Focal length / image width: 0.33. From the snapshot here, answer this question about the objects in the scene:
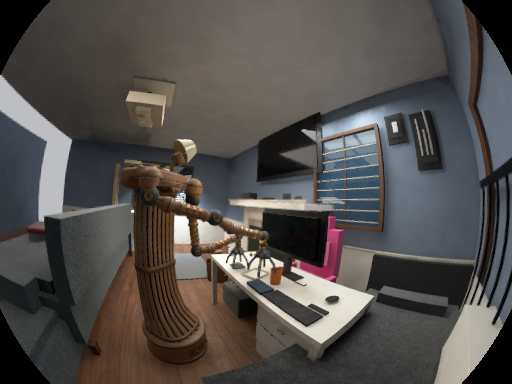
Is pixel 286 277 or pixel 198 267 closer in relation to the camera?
pixel 286 277

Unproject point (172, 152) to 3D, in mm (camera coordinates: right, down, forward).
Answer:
(-2679, -1267, 4887)

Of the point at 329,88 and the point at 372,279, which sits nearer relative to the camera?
the point at 372,279

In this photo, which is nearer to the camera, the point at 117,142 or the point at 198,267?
the point at 198,267

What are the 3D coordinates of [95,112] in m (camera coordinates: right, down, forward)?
(-3.279, -1.624, 2.065)

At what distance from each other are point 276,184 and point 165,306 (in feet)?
9.783

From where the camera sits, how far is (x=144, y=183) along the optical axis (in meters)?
0.816

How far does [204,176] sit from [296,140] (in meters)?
3.548

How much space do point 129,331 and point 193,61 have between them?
3.040 m

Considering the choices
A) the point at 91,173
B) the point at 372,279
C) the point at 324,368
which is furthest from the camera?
the point at 91,173

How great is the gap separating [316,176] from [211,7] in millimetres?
2542

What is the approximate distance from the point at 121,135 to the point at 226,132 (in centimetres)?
302.6

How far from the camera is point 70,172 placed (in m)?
2.959

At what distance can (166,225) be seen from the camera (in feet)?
3.820

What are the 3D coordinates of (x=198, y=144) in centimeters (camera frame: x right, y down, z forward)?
(-163.5, -135.1, 450.3)

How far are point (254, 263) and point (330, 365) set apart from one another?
4.585ft

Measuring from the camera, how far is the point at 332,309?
850mm

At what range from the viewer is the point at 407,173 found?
54.65 inches

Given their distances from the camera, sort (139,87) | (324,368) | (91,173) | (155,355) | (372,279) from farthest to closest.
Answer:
(91,173), (139,87), (372,279), (155,355), (324,368)

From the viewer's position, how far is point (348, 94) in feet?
6.119

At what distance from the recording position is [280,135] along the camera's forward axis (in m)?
3.330

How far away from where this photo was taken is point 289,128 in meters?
3.099

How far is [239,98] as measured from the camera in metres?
2.316
